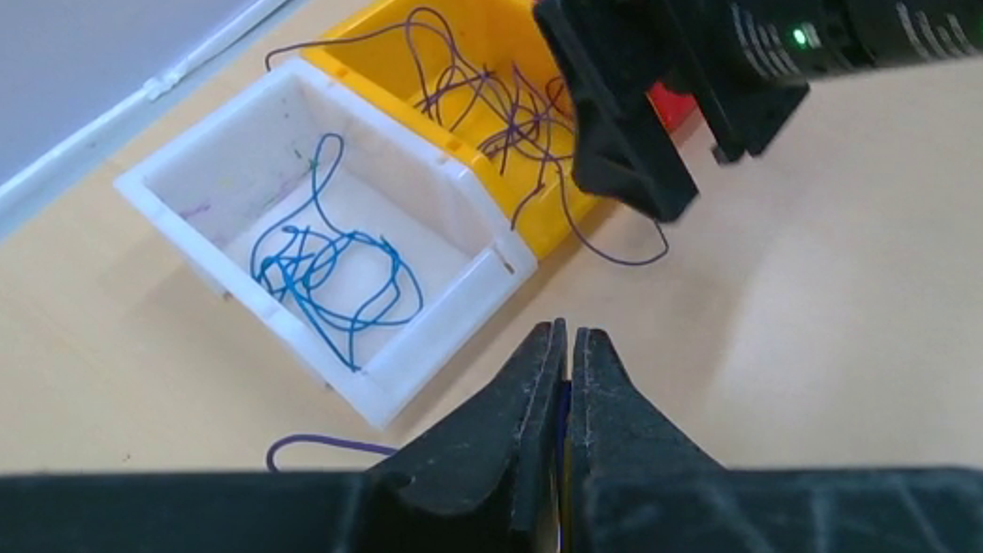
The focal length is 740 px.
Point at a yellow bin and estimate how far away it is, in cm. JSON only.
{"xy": [487, 14], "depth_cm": 46.8}
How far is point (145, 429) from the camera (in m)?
0.381
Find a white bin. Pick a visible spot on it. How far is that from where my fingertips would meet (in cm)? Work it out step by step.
Where the fingertips would meet: at (570, 339), depth ≈ 14.9 cm
White bin: at (215, 187), depth ≈ 40.8 cm
Forward = object depth - fingertip depth = 40.8 - 14.9 = 25.9 cm
Right of the fingertips ≈ -20.9 cm
Down from the fingertips ≈ -5.6 cm
Distance = √(forward² + right² + down²) = √(25.9² + (-20.9)² + (-5.6)²) = 33.7 cm
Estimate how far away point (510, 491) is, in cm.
6.9
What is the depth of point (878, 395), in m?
0.391
